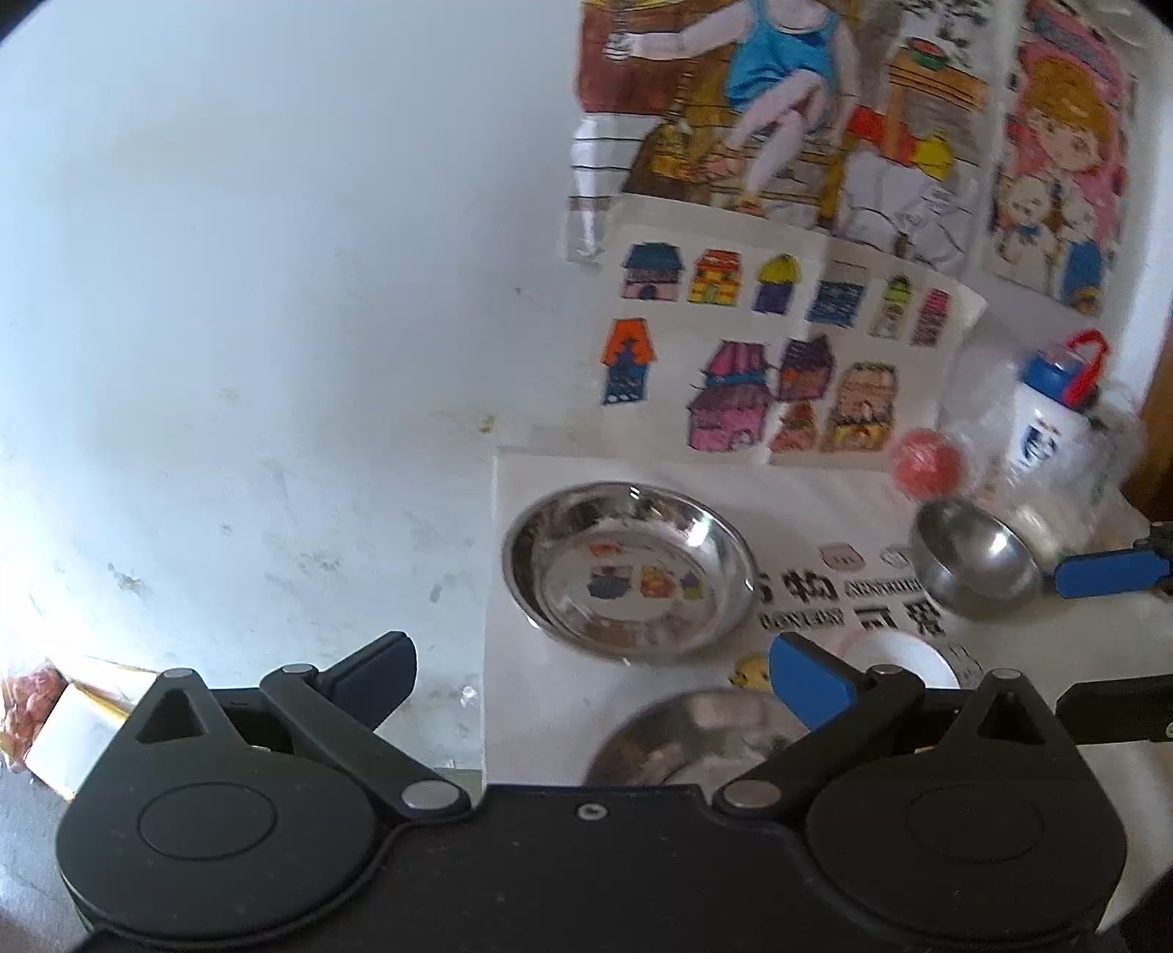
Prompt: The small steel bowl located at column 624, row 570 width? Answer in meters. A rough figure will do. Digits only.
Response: 0.16

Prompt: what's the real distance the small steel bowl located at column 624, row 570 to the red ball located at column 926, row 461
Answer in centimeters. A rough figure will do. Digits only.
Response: 32

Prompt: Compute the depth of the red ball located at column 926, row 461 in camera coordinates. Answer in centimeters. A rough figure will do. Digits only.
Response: 45

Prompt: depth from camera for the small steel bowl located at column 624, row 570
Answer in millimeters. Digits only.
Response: 368

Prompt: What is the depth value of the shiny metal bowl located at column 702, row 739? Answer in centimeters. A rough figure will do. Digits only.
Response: 26

